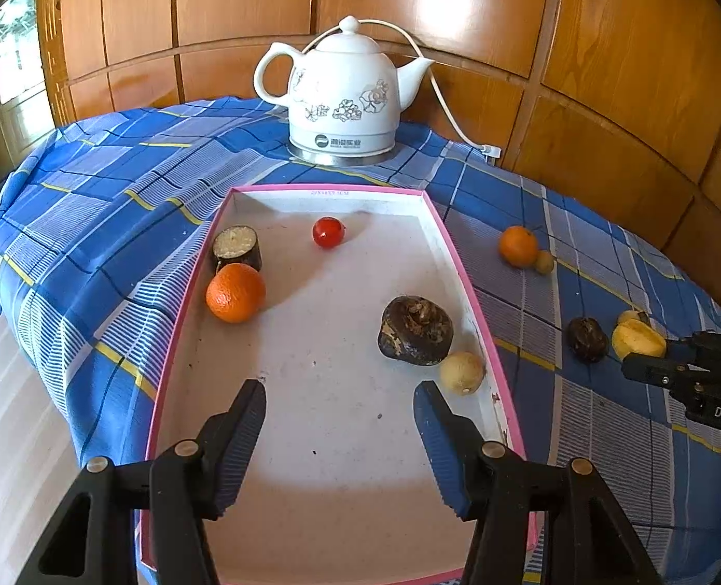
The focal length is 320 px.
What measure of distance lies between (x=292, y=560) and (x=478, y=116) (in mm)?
594

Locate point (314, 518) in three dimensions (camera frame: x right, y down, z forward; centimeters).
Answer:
(-2.1, 11.4, 13.0)

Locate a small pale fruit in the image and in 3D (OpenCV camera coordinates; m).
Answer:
[462, 372], at (0.059, 0.045, 0.173)

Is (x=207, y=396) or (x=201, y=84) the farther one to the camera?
(x=201, y=84)

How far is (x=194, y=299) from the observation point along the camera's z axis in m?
0.190

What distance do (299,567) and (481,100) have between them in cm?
60.0

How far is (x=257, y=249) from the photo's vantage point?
0.228 metres

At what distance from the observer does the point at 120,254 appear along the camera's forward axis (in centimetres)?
21.5

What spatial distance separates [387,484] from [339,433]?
0.039 m

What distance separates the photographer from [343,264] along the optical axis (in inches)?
10.06

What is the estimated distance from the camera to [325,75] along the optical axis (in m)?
0.311

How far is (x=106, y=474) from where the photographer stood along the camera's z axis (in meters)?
0.051

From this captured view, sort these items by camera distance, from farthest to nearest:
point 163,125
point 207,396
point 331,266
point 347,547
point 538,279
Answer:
point 163,125 > point 538,279 > point 331,266 > point 207,396 > point 347,547

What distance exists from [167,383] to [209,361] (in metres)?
0.039

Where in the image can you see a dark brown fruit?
(416,330)

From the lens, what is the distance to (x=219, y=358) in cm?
18.5

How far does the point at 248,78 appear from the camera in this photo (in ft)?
1.772

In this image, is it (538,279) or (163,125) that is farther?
(163,125)

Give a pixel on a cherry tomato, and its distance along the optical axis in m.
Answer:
[328,231], 0.252 m

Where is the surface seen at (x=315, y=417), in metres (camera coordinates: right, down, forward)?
(-0.025, 0.070, 0.169)
